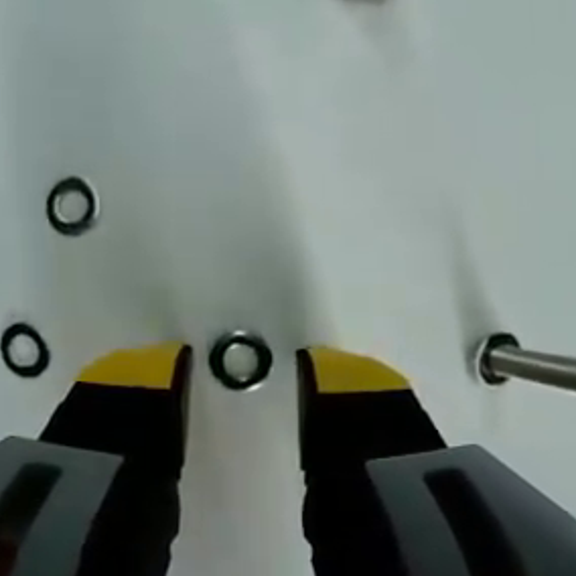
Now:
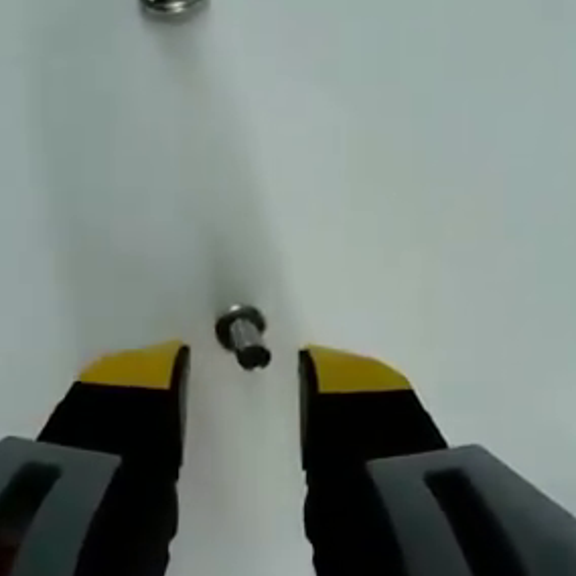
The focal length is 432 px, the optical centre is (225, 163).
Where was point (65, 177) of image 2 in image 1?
[266, 193]
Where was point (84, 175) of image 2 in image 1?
[292, 190]
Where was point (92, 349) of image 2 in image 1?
hidden
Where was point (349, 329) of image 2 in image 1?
[571, 340]
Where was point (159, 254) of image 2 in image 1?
[398, 285]
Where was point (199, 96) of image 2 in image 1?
[417, 88]
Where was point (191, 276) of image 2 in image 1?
[435, 307]
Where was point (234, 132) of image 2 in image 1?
[460, 131]
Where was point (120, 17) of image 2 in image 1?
out of view
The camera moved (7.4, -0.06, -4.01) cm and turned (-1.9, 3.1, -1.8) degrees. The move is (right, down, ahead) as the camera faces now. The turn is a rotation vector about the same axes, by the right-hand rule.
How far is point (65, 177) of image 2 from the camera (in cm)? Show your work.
Match in image 1: (266, 193)
Lens distortion: too large to triangulate
Estimated depth ~ 17.7 cm
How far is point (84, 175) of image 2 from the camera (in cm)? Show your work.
Match in image 1: (292, 190)
Lens distortion: small
Corrected for the turn = (292, 190) rotated by (1.9, -3.1, 1.8) degrees = (268, 177)
Shift in x = 268 - 84 = 184 px
Pixels from centre = 268 - 225 = 43 px
Depth = (focal length * move right - pixels from centre * move ahead) / shift = (432 * 7.4 - 43 * (-4.01)) / 184 = (3196.8 - (-172.43)) / 184 = 3369.23 / 184 = 18.3 cm
